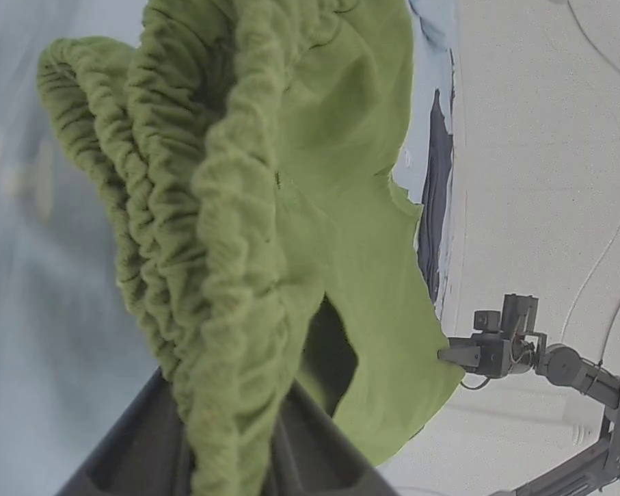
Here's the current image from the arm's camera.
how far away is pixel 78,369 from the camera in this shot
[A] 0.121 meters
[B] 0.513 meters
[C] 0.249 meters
[A]
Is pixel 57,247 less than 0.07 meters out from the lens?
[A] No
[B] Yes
[A]
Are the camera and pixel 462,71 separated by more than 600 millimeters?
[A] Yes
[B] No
[A]
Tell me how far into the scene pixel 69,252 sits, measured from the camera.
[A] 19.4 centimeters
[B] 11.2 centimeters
[B]
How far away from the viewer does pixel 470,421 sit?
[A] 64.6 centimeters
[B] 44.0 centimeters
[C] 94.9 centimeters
[C]
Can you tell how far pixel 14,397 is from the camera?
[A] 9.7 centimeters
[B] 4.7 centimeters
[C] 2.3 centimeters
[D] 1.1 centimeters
[A]
